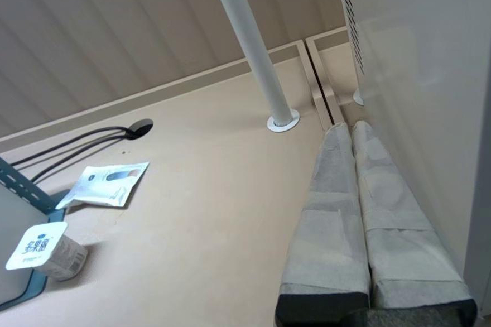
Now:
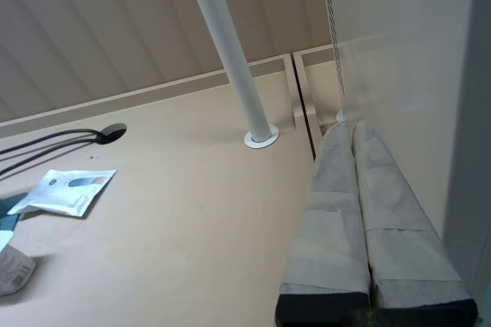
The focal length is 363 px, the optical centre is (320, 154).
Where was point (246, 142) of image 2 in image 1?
[269, 126]
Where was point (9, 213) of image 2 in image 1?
[56, 208]
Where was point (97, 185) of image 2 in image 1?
[133, 177]
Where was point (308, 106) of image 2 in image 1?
[326, 89]
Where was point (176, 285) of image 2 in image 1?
[218, 261]
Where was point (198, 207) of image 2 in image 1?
[231, 190]
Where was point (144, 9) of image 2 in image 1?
[162, 7]
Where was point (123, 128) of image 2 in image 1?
[149, 123]
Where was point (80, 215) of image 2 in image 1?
[122, 205]
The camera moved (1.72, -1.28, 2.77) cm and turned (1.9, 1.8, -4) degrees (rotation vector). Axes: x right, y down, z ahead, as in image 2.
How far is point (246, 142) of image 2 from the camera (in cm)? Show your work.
Match in image 1: (269, 126)
Lens distortion: small
Corrected for the turn = (269, 126) rotated by (-1.9, -1.8, 4) degrees = (259, 134)
Shift in x = 259 - 246 = 13 px
Pixels from centre = 259 - 320 = -61 px
Depth = (focal length * move right - pixels from centre * move ahead) / shift = (363 * 1.72 - (-61) * 2.77) / 13 = (624.36 - (-168.97)) / 13 = 793.33 / 13 = 61.0 cm
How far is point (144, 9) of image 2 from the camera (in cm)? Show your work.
Match in image 1: (162, 7)
Lens distortion: small
Corrected for the turn = (162, 7) rotated by (-1.9, -1.8, 4) degrees = (161, 8)
Shift in x = 161 - 144 = 17 px
Pixels from centre = 161 - 320 = -159 px
Depth = (focal length * move right - pixels from centre * move ahead) / shift = (363 * 1.72 - (-159) * 2.77) / 17 = (624.36 - (-440.43)) / 17 = 1064.79 / 17 = 62.6 cm
